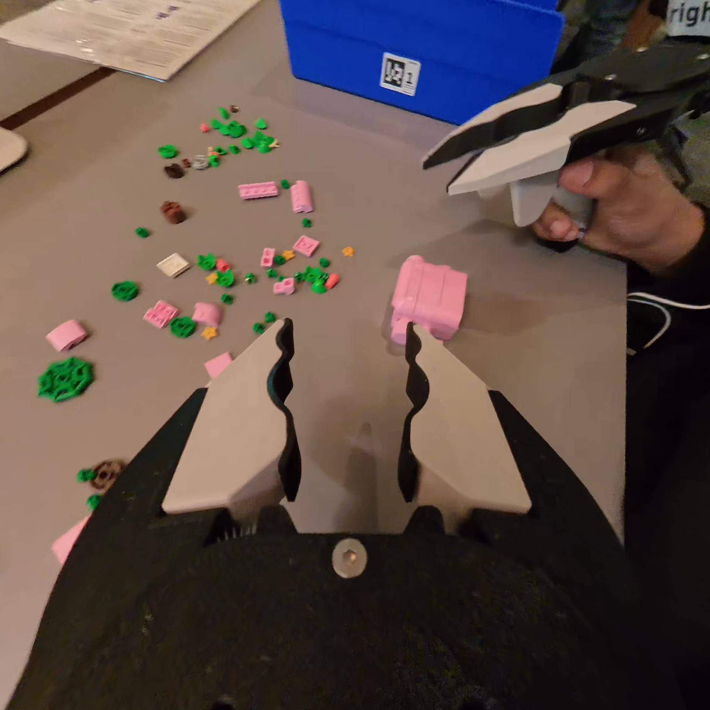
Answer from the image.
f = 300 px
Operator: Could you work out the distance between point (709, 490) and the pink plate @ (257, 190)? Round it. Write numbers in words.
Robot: Thirty-seven centimetres.
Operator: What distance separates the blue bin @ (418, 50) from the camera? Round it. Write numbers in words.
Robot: Thirty centimetres.
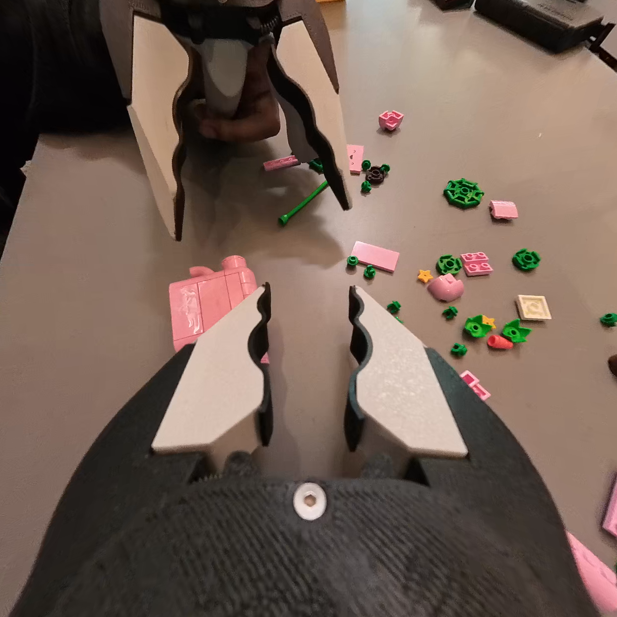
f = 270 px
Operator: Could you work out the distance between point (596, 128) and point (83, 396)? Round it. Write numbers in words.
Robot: Forty-six centimetres.
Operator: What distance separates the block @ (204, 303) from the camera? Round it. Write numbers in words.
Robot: Fifteen centimetres.
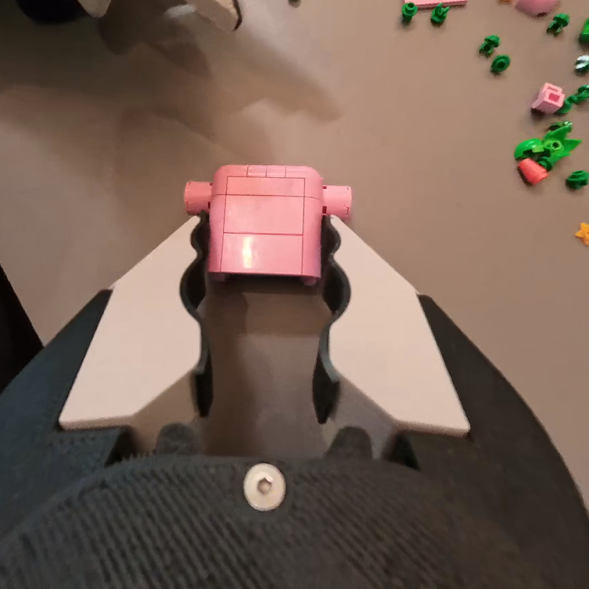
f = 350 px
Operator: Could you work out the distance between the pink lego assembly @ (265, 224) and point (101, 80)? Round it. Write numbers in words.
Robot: Thirteen centimetres.
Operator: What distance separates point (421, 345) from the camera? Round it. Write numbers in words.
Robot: Eight centimetres.
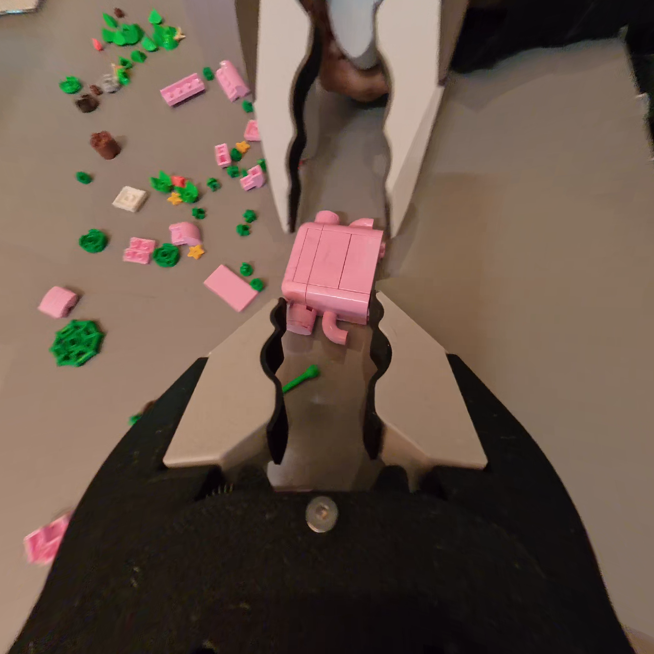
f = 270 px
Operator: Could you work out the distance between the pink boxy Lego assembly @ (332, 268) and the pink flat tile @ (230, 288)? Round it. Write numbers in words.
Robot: Seven centimetres.
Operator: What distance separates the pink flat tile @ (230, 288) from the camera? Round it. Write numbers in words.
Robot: Seventeen centimetres.
